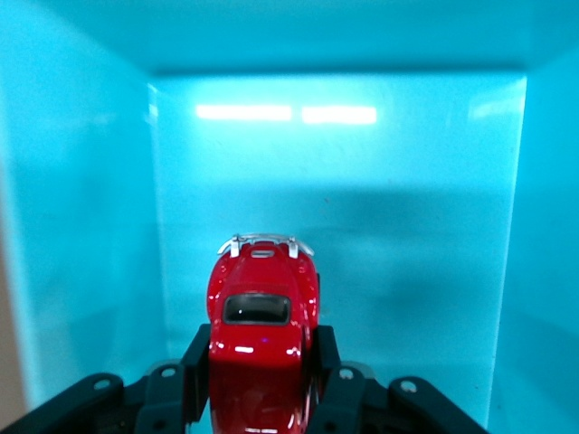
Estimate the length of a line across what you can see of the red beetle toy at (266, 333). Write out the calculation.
True size ~ 3.7 cm
Endpoints: (210, 335), (313, 333)
Apparent size = sqrt((313 - 210)**2 + (335 - 333)**2) = 103 px
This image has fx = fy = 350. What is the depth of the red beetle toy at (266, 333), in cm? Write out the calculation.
Distance = focal length * true size / apparent size = 350 * 3.7 / 103 = 12.6 cm
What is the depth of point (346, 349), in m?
0.23
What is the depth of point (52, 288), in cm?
14.9
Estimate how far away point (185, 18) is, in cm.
14.0
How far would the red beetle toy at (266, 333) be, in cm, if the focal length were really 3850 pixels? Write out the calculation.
Distance = focal length * true size / apparent size = 3850 * 3.7 / 103 = 138.3 cm
